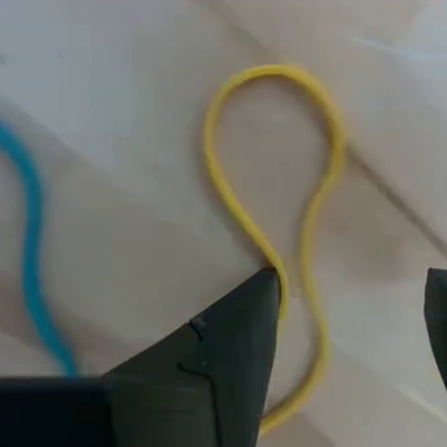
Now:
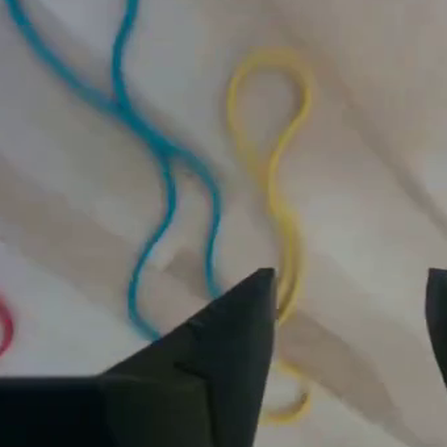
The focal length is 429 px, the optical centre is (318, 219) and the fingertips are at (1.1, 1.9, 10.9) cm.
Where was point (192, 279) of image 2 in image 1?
[10, 318]
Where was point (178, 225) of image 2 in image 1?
out of view
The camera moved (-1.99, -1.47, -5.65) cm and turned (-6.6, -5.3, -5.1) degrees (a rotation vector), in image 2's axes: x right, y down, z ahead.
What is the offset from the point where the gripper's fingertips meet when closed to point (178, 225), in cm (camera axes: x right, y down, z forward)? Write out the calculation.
Match in image 1: out of view, so can't triangulate
Depth ≈ 14.6 cm
Right of the camera = (x - centre x) * depth / focal length = (178 - 318) * 14.6 / 429 = -4.8 cm
Down from the camera = (y - centre y) * depth / focal length = (225 - 219) * 14.6 / 429 = 0.2 cm
Offset = (right, down, depth) - fingertips = (-4.8, 0.2, 14.6) - (1.1, 1.9, 10.9) = (-5.9, -1.7, 3.7) cm
Is that point where the fingertips would close? no
